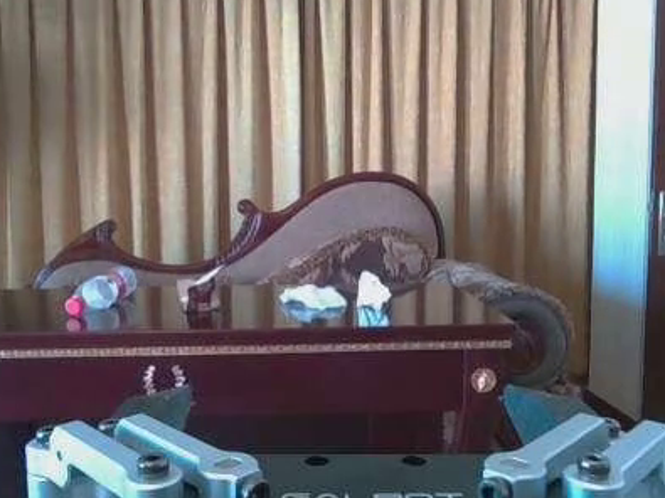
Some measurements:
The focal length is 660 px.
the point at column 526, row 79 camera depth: 3297 mm
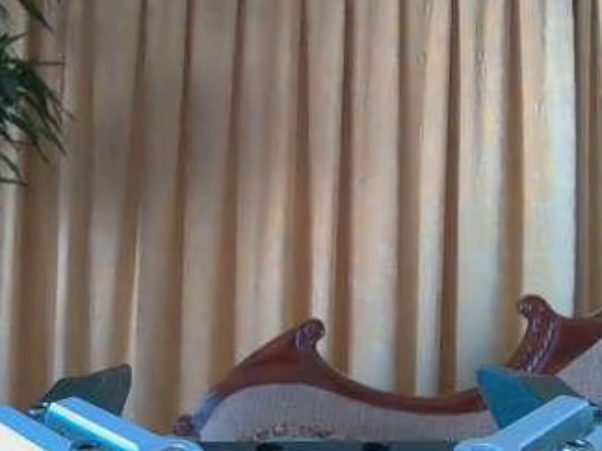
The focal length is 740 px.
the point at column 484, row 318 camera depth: 2378 mm
